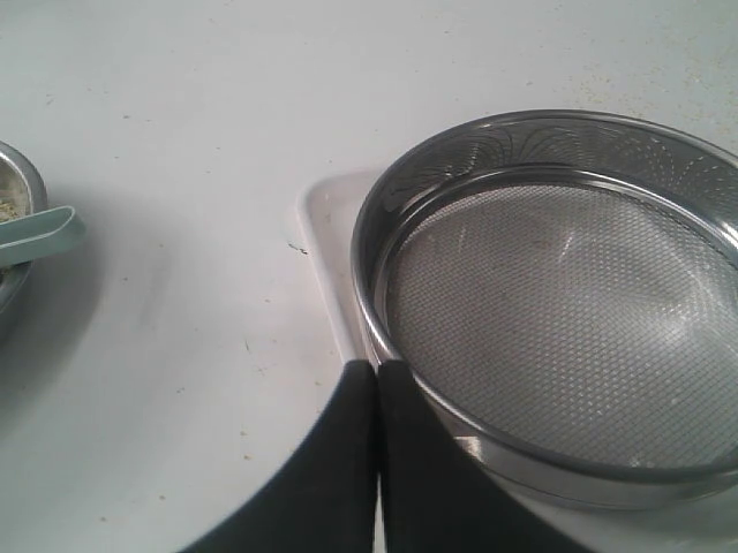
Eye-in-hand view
> gripper axis vs the white tray at [326, 225]: inside 3 cm? (yes/no)
no
> How far to go forward till I'm level with the white tray at [326, 225]? Measure in cm.
22.0
> Distance of the pale green handle at [40, 227] from the gripper fingertips? Measure in cm.
20.3
